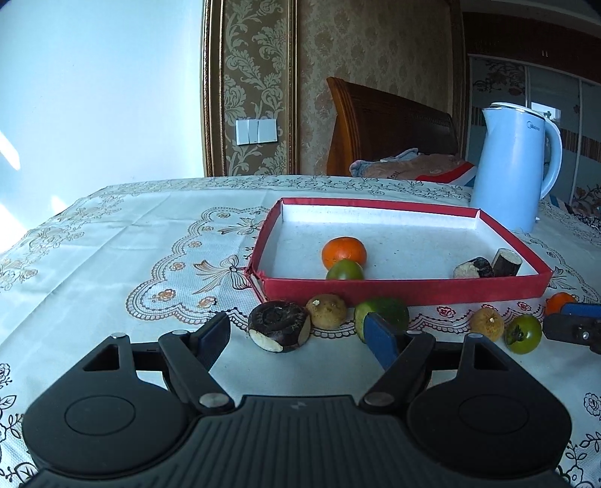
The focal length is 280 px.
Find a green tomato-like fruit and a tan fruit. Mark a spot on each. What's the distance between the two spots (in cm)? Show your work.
Green tomato-like fruit: pixel (524, 333), depth: about 15.9 cm
Tan fruit: pixel (326, 310), depth: about 20.3 cm
Gap in the image plane: about 15.6 cm
Depth gap = 20.3 - 15.9 = 4.4 cm
Straight-line distance = sqrt(gap in the image plane^2 + depth gap^2) = sqrt(15.6^2 + 4.4^2) = 16.2 cm
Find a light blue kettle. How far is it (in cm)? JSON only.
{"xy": [515, 165], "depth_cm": 37.6}
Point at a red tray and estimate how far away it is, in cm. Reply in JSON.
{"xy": [406, 291], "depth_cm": 22.3}
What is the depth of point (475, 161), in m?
3.028
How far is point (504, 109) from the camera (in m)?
0.354
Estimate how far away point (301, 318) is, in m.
0.192
